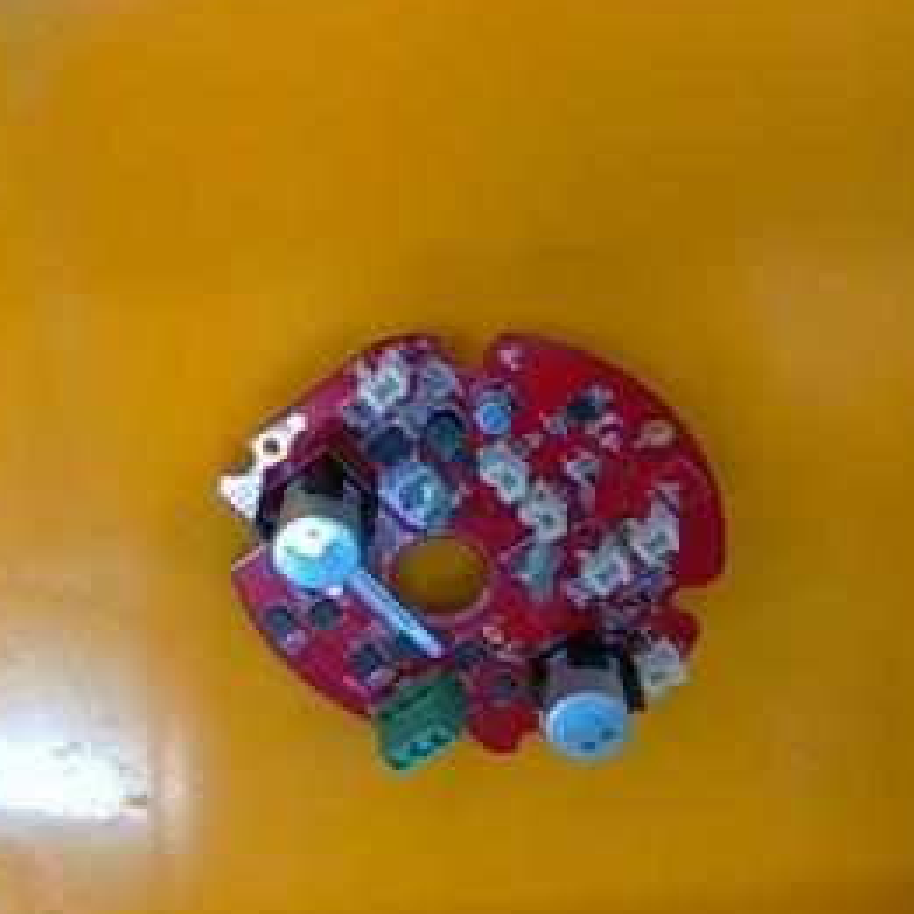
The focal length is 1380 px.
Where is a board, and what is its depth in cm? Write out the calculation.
Location: (481, 548)
Edge pixels: (322, 382), (642, 701)
Apparent size = √((642 - 322)² + (701 - 382)²) = 452 px
Physical size ≈ 8.7 cm
Distance = focal length × physical size / apparent size = 1380 × 8.7 / 452 = 26.6 cm
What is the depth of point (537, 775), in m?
0.289
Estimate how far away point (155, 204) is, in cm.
24.0
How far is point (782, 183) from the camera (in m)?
0.243
